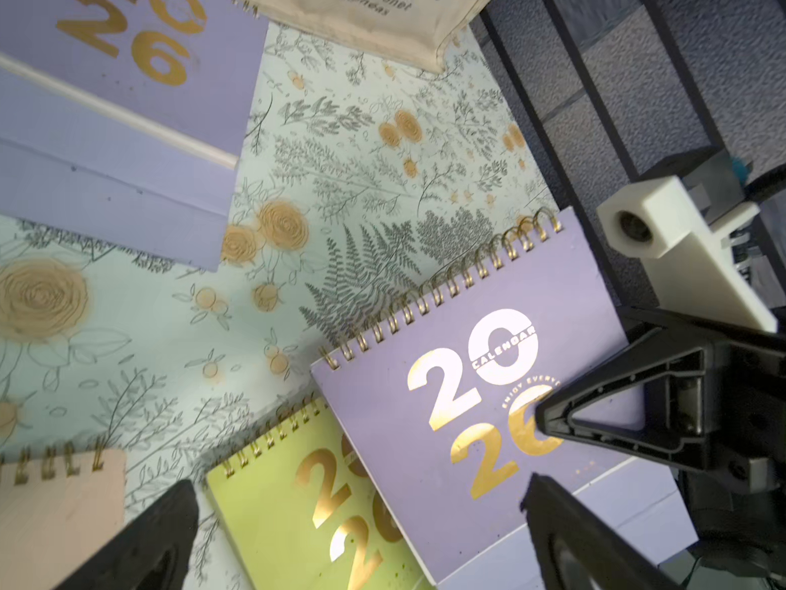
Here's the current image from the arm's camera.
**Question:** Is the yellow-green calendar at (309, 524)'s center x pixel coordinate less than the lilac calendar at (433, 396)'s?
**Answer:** Yes.

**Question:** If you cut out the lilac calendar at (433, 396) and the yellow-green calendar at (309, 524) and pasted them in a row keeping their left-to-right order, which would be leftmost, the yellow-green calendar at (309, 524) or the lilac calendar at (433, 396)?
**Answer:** The yellow-green calendar.

